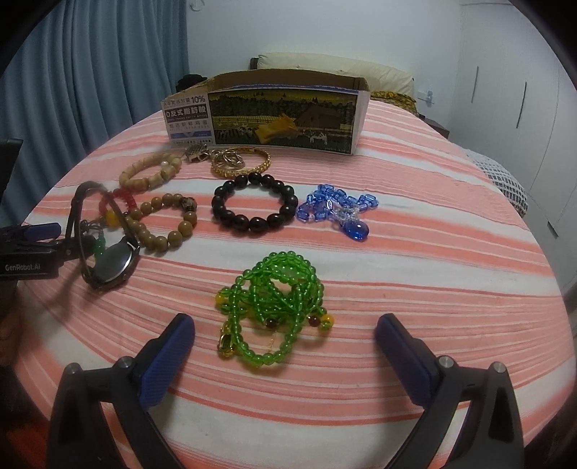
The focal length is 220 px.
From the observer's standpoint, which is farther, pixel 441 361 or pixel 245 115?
pixel 245 115

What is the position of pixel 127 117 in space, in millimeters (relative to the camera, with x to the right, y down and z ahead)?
(-1096, -911, 1040)

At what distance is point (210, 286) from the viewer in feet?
0.370

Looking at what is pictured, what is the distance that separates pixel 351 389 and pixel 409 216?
5.28 inches

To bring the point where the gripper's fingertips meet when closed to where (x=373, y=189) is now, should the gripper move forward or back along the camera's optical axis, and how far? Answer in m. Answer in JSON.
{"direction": "forward", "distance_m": 0.048}

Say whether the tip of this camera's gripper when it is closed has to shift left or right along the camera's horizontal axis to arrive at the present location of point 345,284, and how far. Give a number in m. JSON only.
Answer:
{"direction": "right", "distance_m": 0.031}

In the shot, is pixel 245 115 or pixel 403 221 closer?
pixel 403 221

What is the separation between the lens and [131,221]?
0.141m

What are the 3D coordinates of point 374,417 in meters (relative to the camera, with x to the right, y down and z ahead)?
(0.038, 0.071, 0.067)

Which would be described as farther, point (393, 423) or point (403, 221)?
point (403, 221)

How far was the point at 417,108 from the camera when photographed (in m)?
1.619

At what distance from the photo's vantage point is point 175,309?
0.335ft

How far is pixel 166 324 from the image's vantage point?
9.6 cm

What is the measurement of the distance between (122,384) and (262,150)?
0.230 meters

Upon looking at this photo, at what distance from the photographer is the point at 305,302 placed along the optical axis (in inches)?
3.77

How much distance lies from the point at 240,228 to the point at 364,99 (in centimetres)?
19.5

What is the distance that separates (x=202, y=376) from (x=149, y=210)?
138mm

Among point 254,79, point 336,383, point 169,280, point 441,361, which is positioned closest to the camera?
point 441,361

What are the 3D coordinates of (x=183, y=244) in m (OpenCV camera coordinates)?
(-0.066, -0.003, 0.134)

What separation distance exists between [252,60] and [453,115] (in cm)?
208.4

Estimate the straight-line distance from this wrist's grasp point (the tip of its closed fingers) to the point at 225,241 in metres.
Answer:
0.056

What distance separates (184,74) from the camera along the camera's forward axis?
1.558 meters

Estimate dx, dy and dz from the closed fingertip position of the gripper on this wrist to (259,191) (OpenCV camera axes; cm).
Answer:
(-2.2, -8.3, 4.4)

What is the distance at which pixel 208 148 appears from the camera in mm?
250

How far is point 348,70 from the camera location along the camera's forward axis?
1.437 m

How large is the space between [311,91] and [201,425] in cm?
26.8

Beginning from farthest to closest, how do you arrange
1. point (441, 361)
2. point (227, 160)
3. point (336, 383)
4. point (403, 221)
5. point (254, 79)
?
point (254, 79)
point (227, 160)
point (403, 221)
point (336, 383)
point (441, 361)
